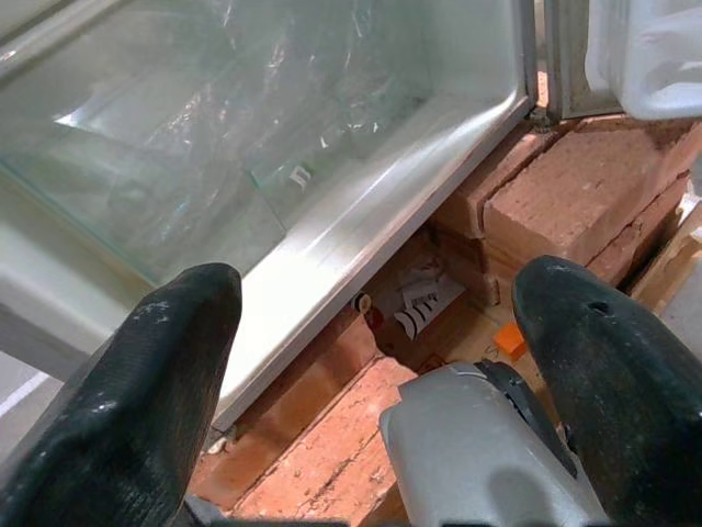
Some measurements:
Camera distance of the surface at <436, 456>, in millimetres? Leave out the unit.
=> 193
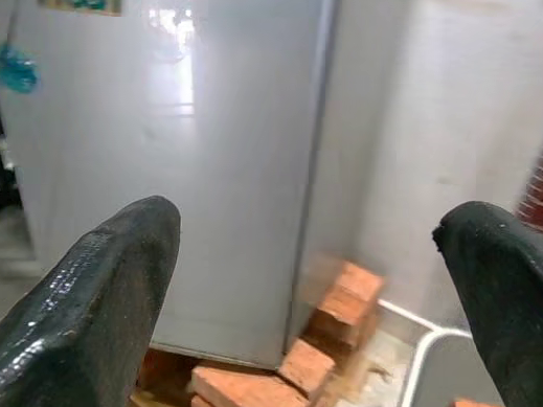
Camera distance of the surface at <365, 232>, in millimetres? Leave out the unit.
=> 1028
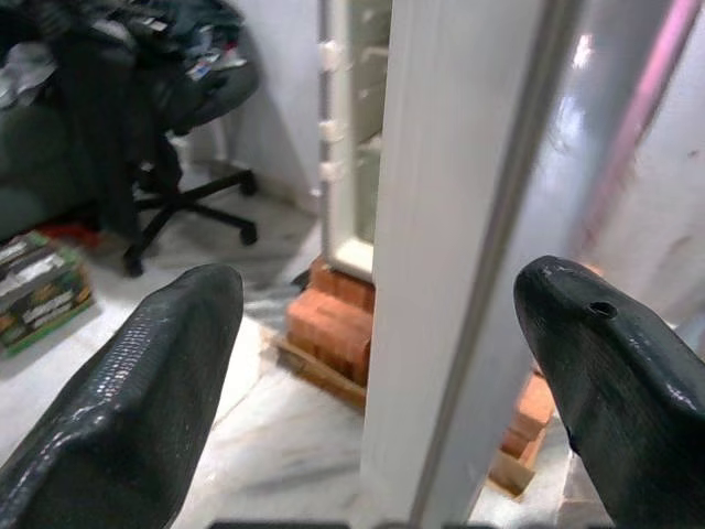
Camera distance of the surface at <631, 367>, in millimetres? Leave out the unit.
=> 63
